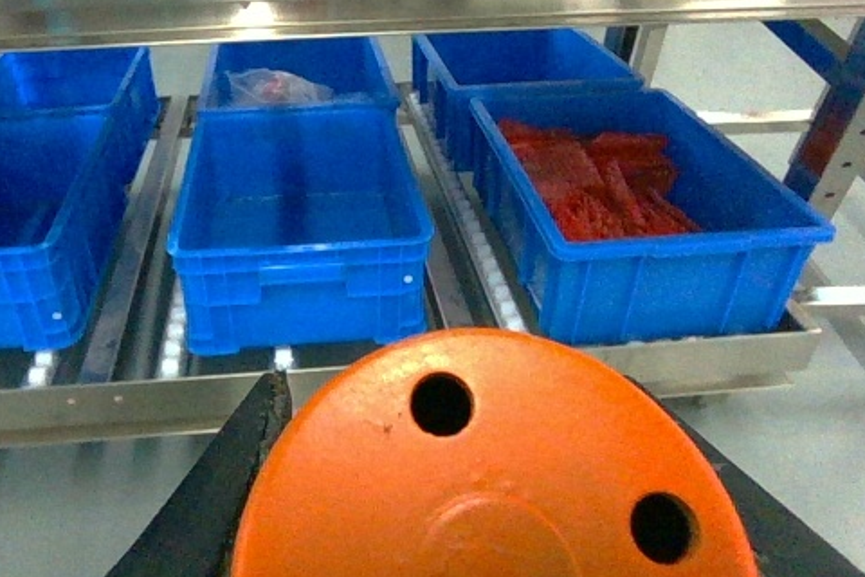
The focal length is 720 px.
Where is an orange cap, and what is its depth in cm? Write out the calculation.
Pixel: (496, 505)
Opposite edges: (251, 488), (725, 488)
Apparent span = 725 - 251 = 474 px
Physical span ≈ 4.3 cm
Depth = focal length × physical span / apparent span = 720 × 4.3 / 474 = 6.5 cm
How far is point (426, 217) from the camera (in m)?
0.914
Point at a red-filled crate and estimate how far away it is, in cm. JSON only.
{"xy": [631, 208], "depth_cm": 109.3}
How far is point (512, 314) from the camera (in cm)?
102.0
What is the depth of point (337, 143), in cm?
124.3
